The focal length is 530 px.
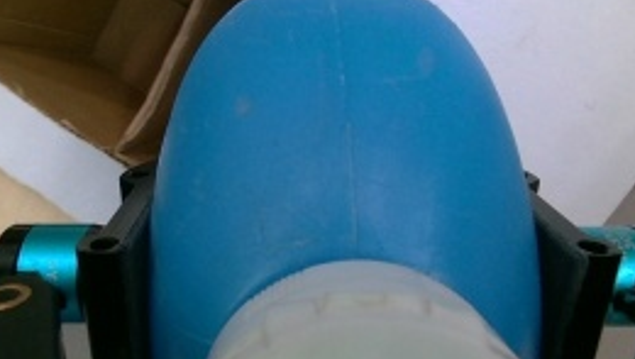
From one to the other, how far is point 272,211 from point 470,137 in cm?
3.4

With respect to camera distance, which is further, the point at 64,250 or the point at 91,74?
the point at 91,74

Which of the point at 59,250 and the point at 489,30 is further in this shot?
the point at 489,30

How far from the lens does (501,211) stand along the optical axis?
3.38 inches

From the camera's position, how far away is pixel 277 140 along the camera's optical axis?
0.261 ft

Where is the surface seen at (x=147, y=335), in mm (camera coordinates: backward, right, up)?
(-85, -28, -26)

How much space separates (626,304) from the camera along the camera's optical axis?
8.8cm

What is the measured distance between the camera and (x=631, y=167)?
394 mm

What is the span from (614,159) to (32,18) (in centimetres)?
39.3

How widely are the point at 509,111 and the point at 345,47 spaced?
331mm

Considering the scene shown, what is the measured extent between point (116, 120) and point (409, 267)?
9.33 inches

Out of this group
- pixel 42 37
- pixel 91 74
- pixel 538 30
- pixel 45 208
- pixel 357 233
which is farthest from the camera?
pixel 45 208

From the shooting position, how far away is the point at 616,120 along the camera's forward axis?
38.8cm

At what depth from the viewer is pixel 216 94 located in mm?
86

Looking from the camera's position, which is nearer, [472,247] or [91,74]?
[472,247]

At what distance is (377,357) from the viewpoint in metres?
0.055

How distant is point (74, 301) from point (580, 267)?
7.9 centimetres

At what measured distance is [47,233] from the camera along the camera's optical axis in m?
0.088

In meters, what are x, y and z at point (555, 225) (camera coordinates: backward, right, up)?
(-0.092, 0.040, -0.008)

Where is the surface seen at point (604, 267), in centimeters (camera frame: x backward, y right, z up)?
(-8.3, 4.3, -1.3)

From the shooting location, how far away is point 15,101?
1.274ft

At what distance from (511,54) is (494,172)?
1.059 feet

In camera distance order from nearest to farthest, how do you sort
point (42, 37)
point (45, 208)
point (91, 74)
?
point (42, 37) → point (91, 74) → point (45, 208)
